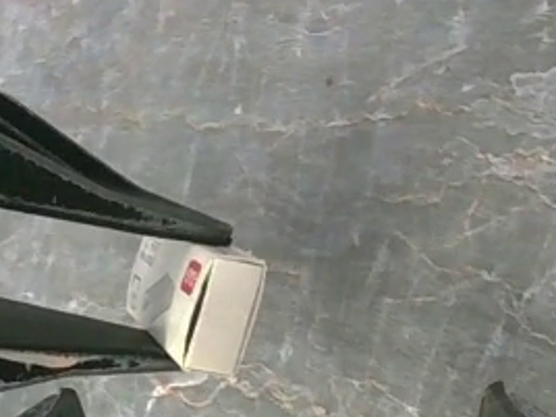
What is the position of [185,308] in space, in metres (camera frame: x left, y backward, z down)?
(0.023, -0.226, 0.026)

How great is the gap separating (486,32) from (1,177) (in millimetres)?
131

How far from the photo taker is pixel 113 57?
41.0 cm

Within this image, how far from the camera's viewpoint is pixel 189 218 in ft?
0.767

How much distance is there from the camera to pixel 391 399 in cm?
23.5

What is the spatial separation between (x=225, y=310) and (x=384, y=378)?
0.049m

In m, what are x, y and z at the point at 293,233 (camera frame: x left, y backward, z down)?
(-0.005, -0.283, 0.008)

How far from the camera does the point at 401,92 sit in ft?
0.863

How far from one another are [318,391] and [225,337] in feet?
0.148

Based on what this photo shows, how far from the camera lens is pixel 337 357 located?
254 mm

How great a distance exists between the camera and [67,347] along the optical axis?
217mm

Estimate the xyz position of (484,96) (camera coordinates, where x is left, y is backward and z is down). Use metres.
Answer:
(-0.054, -0.239, -0.029)

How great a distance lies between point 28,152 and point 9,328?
0.047 metres

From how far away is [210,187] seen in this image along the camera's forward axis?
1.071 feet

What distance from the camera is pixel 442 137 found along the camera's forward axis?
24.6 centimetres

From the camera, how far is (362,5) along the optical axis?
0.945ft
